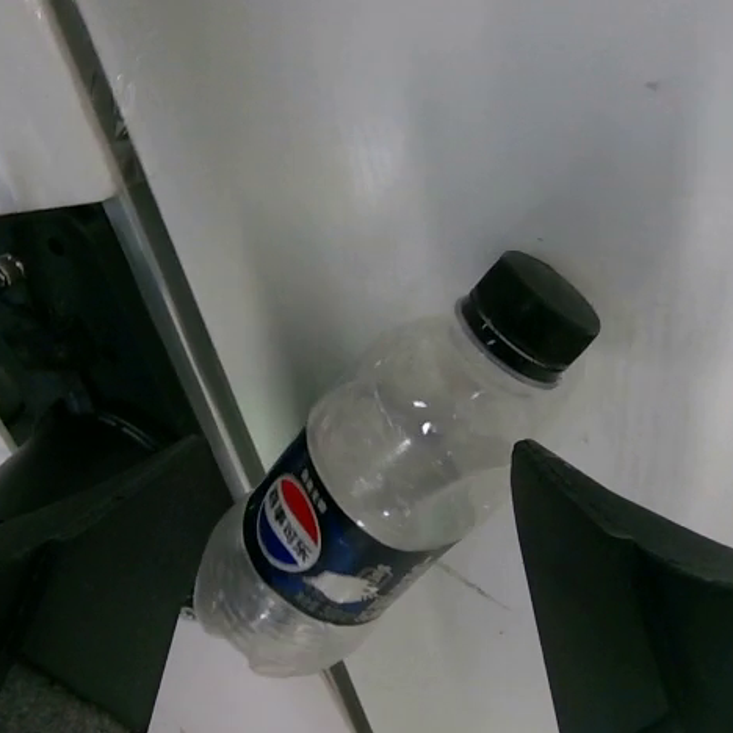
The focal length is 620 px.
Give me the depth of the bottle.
15 cm

